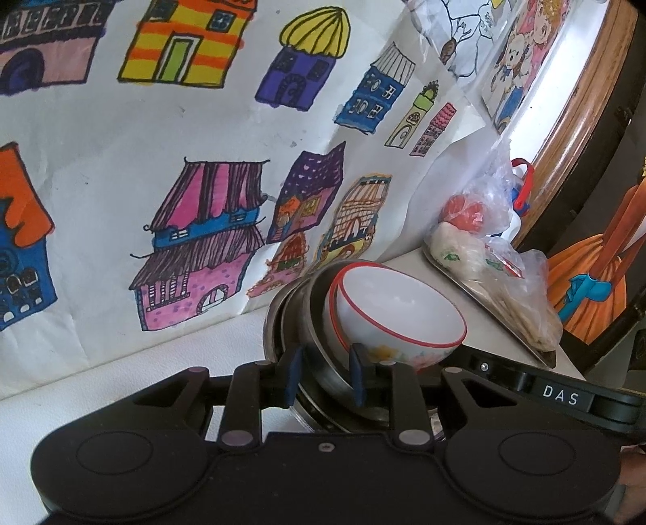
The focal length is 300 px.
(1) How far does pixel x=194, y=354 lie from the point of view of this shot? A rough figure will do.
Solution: 7 inches
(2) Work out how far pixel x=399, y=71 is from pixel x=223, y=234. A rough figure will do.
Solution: 6 inches
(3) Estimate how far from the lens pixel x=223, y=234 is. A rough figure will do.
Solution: 6 inches
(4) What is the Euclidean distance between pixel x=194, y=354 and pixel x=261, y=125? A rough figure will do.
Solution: 6 inches
